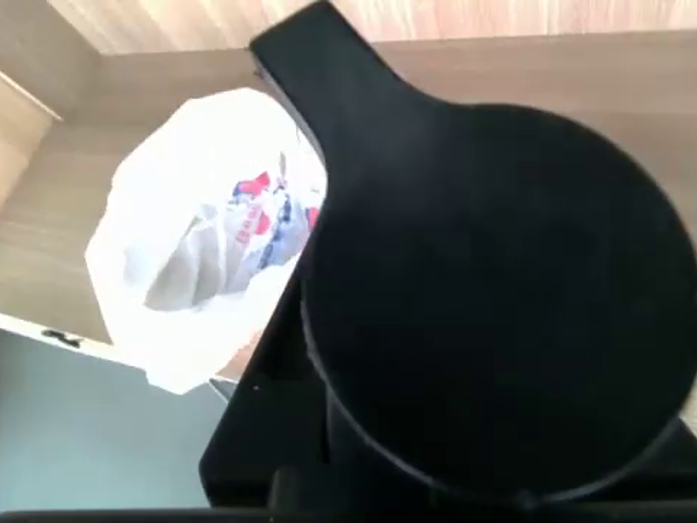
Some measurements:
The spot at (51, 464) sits 4.7 feet from the camera.
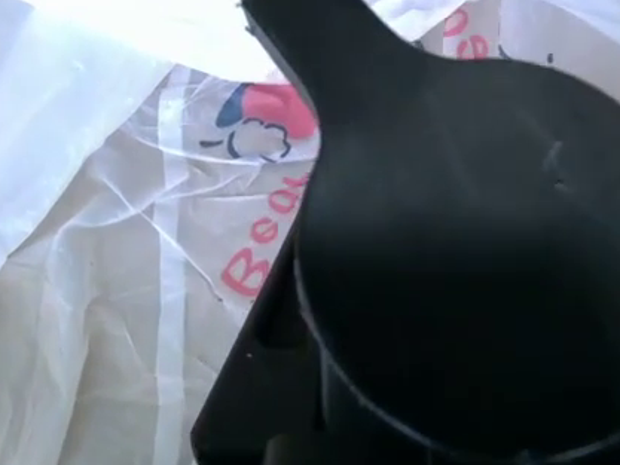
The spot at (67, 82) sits 0.6 feet from the camera.
